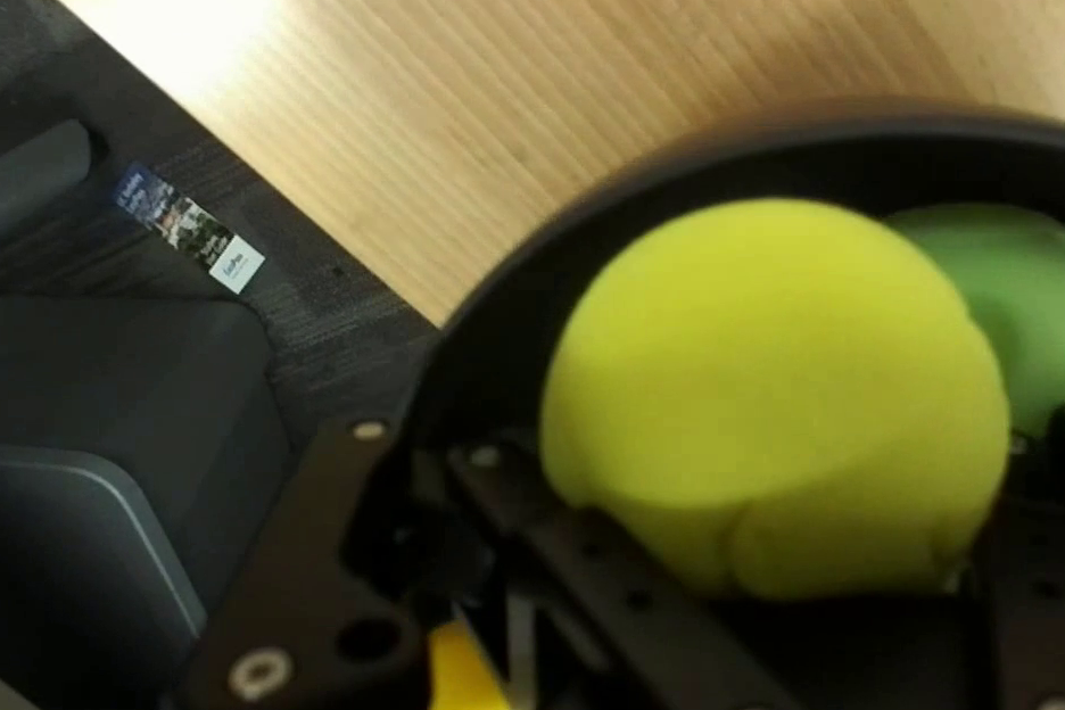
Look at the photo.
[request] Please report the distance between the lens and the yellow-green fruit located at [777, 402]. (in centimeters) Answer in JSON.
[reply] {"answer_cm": 10.6}
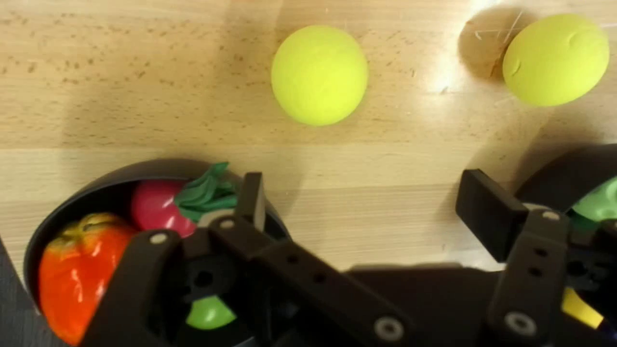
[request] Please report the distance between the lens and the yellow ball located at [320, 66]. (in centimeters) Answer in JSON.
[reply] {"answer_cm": 20.1}
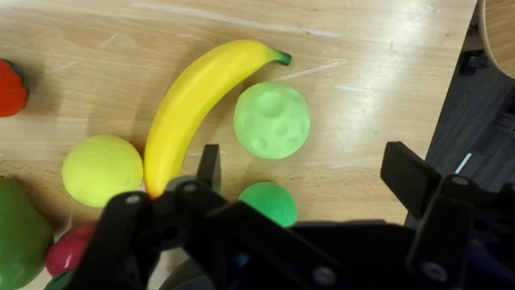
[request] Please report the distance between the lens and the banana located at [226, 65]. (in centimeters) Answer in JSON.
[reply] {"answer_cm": 23.3}
